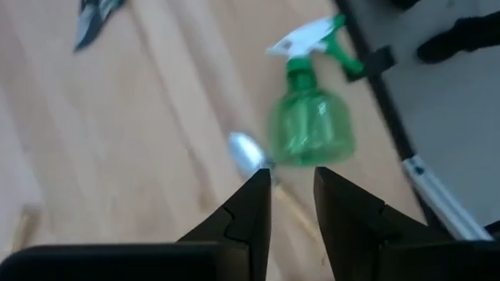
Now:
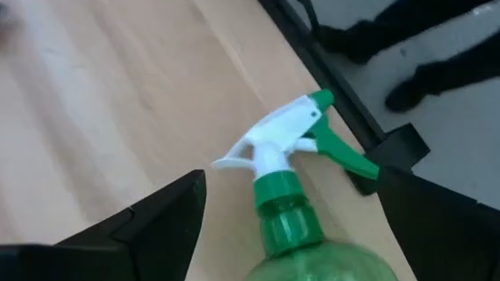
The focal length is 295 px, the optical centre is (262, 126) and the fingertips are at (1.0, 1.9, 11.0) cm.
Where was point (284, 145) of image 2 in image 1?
[307, 45]
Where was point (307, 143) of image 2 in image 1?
[321, 45]
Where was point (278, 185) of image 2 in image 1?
[300, 60]
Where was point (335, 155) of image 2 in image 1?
[337, 55]
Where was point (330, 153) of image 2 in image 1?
[334, 54]
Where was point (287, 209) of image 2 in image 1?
[302, 72]
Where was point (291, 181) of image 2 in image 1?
[307, 62]
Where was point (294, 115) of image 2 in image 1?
[316, 28]
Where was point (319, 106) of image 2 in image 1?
[334, 24]
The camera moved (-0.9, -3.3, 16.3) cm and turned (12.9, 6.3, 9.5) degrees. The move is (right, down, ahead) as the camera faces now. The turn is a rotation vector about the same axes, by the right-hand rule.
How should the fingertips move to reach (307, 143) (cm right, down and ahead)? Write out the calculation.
Match in image 1: (321, 45)
Lens distortion: small
With the camera's turn undone = (321, 45) rotated by (-12.9, -6.3, -9.5) degrees = (278, 108)
Parallax in y = 108 - 143 = -35 px
Pixels from centre = 108 - 126 = -18 px
Depth = (focal length × move down - pixels from centre × move ahead) / parallax = (295 × (-3.3) - (-18) × 16.3) / (-35) = (-973.5 - (-293.4)) / (-35) = -680.1 / (-35) = 19.4 cm
Right of the camera = (x - centre x) × depth / focal length = (307 - 262) × 19.4 / 295 = 3.0 cm
Down from the camera = (y - centre y) × depth / focal length = (143 - 126) × 19.4 / 295 = 1.1 cm
From the fingertips = (right, down, depth) - fingertips = (3.0, 1.1, 19.4) - (1.0, 1.9, 11.0) = (2.0, -0.8, 8.4) cm
Is that point where the fingertips would close? no
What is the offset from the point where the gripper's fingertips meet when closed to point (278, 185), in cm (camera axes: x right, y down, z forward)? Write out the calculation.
Match in image 1: (300, 60)
Lens distortion: small
With the camera's turn undone = (300, 60) rotated by (-12.9, -6.3, -9.5) degrees = (261, 125)
Parallax in y = 125 - 185 = -60 px
Pixels from centre = 125 - 126 = -1 px
Depth = (focal length × move down - pixels from centre × move ahead) / parallax = (295 × (-3.3) - (-1) × 16.3) / (-60) = (-973.5 - (-16.3)) / (-60) = -957.2 / (-60) = 16.0 cm
Right of the camera = (x - centre x) × depth / focal length = (278 - 262) × 16.0 / 295 = 0.9 cm
Down from the camera = (y - centre y) × depth / focal length = (185 - 126) × 16.0 / 295 = 3.2 cm
From the fingertips = (right, down, depth) - fingertips = (0.9, 3.2, 16.0) - (1.0, 1.9, 11.0) = (-0.1, 1.3, 5.0) cm
Is that point where the fingertips would close? no
